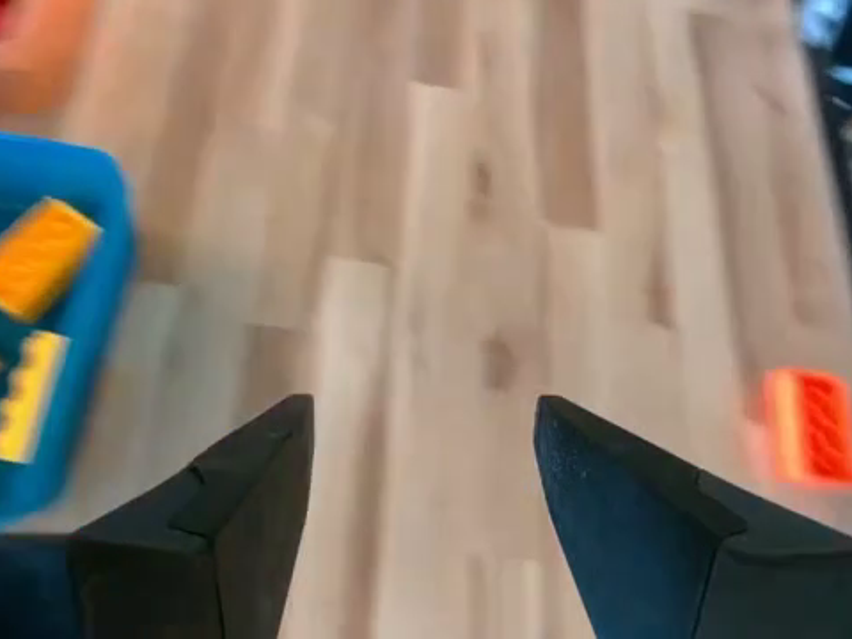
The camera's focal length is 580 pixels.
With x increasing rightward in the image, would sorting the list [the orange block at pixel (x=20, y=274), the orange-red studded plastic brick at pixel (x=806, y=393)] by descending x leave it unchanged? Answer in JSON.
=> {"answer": "no"}
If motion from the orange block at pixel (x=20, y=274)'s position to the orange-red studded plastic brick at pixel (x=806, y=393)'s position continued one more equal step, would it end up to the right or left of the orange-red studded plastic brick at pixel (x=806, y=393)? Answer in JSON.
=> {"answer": "right"}
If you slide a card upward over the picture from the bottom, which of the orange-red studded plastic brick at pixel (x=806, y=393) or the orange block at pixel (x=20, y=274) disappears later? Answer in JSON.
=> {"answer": "the orange block"}
